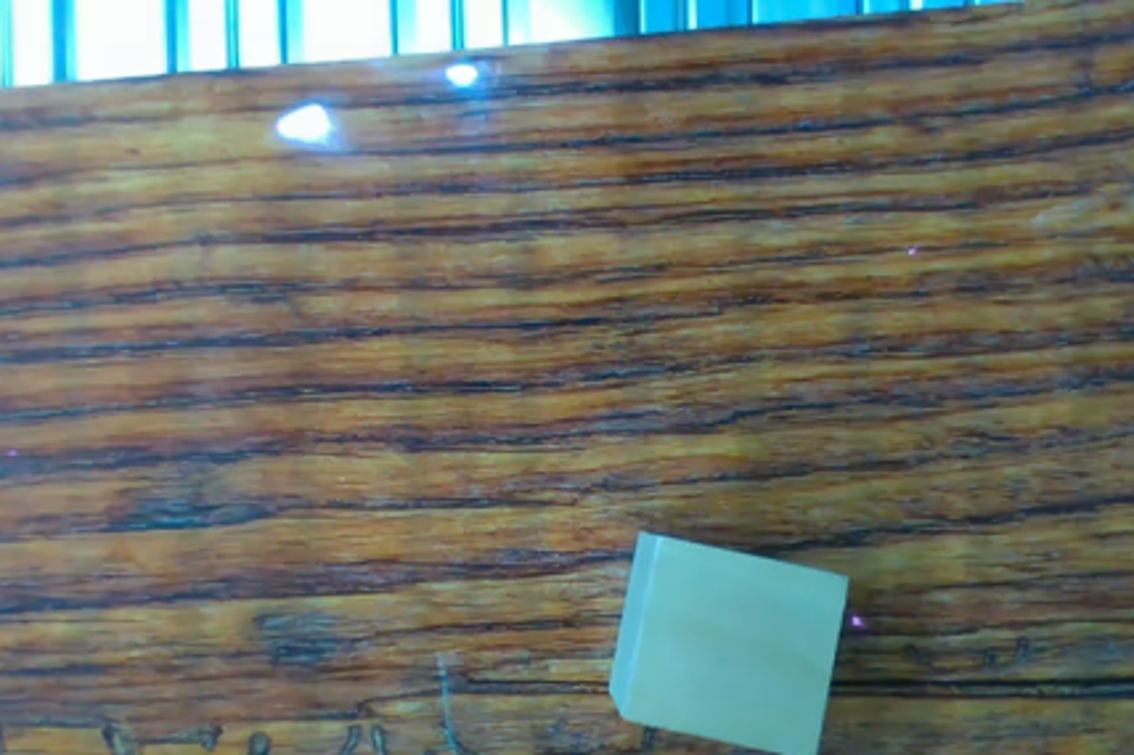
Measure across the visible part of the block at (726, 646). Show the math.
True span ≈ 5.7 cm
Opposite edges: (707, 737), (746, 556)
Span in pixels = sqrt((746 - 707)^2 + (737 - 556)^2) = 185 px
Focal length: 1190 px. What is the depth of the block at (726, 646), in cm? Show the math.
Depth = focal length * true span / span in pixels = 1190 * 5.7 / 185 = 36.7 cm
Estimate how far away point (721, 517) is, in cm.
42.7
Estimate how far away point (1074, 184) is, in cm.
42.9
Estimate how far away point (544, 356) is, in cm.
42.6
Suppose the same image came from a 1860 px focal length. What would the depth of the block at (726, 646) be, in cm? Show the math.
Depth = focal length * true span / span in pixels = 1860 * 5.7 / 185 = 57.3 cm
